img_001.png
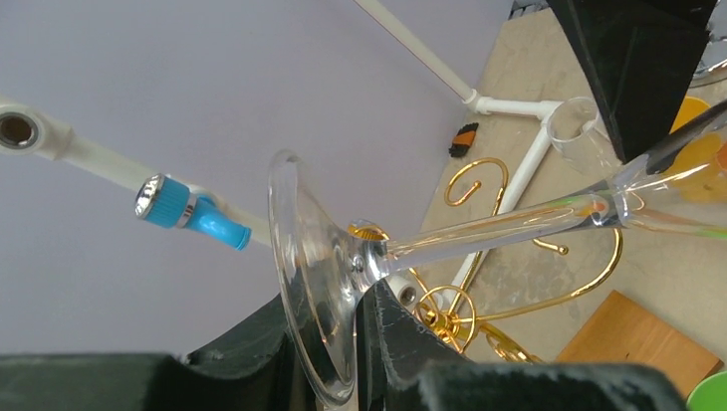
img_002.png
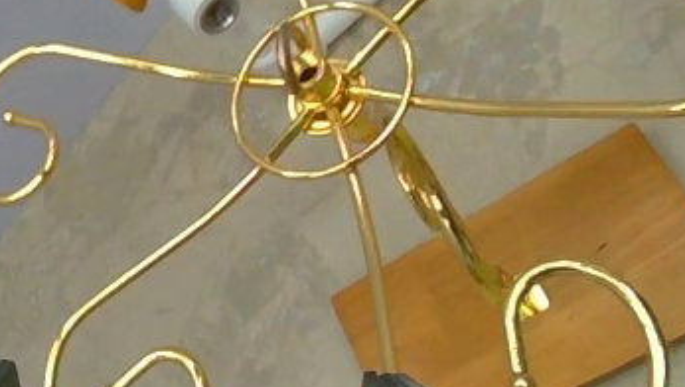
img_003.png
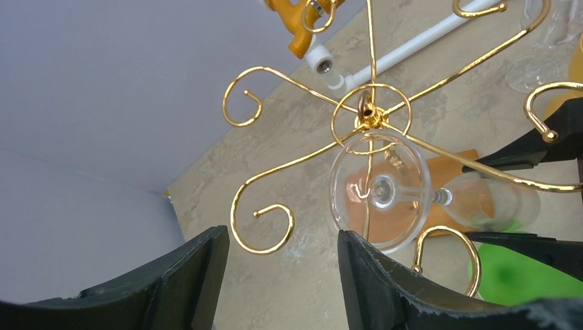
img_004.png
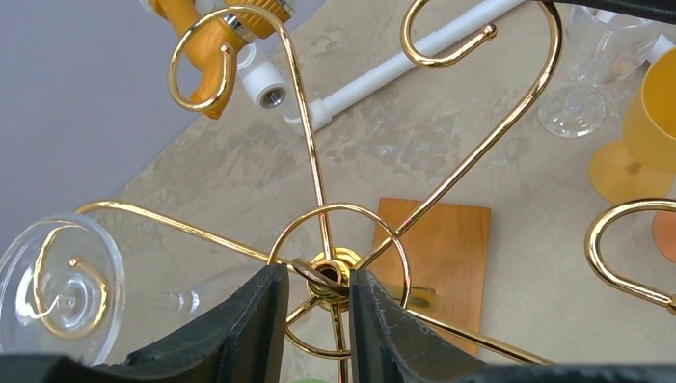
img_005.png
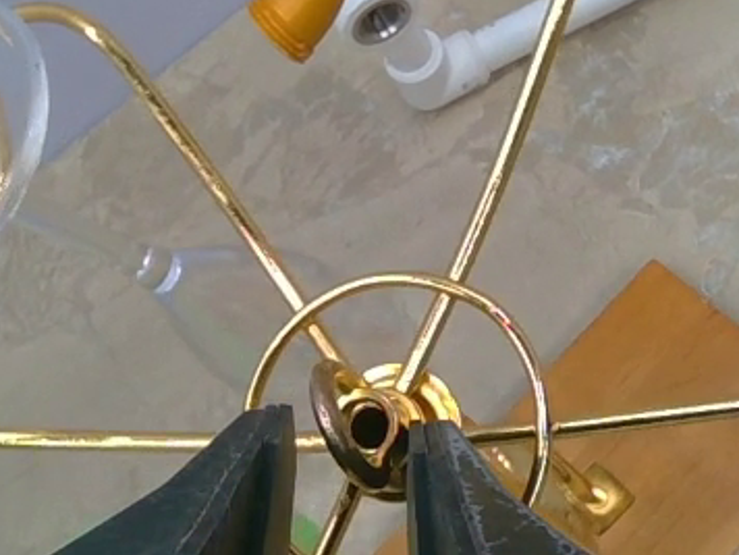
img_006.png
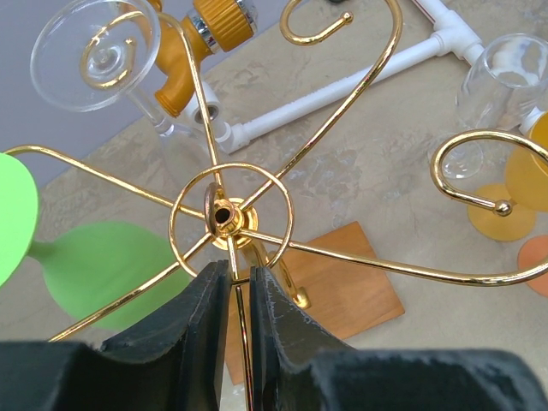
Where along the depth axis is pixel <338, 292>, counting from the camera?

From the viewpoint of this photo, pixel <338, 292> is 43.4cm away.

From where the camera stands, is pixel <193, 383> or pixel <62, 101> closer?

The nearer to the camera, of pixel <193, 383> and pixel <62, 101>, is pixel <193, 383>.

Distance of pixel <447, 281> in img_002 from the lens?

In camera coordinates, pixel <447, 281> in img_002 has a depth of 53.4cm.

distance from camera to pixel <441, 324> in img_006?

Judging by eye, pixel <441, 324> in img_006 is 42.7cm from the camera.

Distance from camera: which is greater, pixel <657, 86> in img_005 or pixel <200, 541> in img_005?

As for pixel <657, 86> in img_005 and pixel <200, 541> in img_005, the farther away is pixel <657, 86> in img_005.

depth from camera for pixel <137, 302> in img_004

Pixel <137, 302> in img_004 sits 55.1cm from the camera.

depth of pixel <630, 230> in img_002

The z-distance from the camera to pixel <630, 230> in img_002 is 50.3cm.

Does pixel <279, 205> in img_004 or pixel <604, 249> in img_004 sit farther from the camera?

Of the two, pixel <279, 205> in img_004 and pixel <604, 249> in img_004, the farther is pixel <279, 205> in img_004.

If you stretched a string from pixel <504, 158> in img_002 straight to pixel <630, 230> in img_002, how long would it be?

The distance from pixel <504, 158> in img_002 to pixel <630, 230> in img_002 is 9.6cm.

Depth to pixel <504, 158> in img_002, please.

Seen from the camera, pixel <504, 158> in img_002 lies at a depth of 56.7cm.

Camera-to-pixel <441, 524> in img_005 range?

From where the picture was taken, pixel <441, 524> in img_005 is about 9.4cm away.

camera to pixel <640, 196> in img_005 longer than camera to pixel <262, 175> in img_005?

no

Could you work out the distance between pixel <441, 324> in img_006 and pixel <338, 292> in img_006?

A string stretched from pixel <441, 324> in img_006 to pixel <338, 292> in img_006 would measure 12.1cm.

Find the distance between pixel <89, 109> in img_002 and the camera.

Measured from the camera, pixel <89, 109> in img_002 is 72.0cm away.

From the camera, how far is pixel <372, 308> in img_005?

From where the picture was taken, pixel <372, 308> in img_005 is about 50.9cm away.

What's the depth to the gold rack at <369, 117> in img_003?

Seen from the camera, the gold rack at <369, 117> in img_003 lies at a depth of 20.0cm.

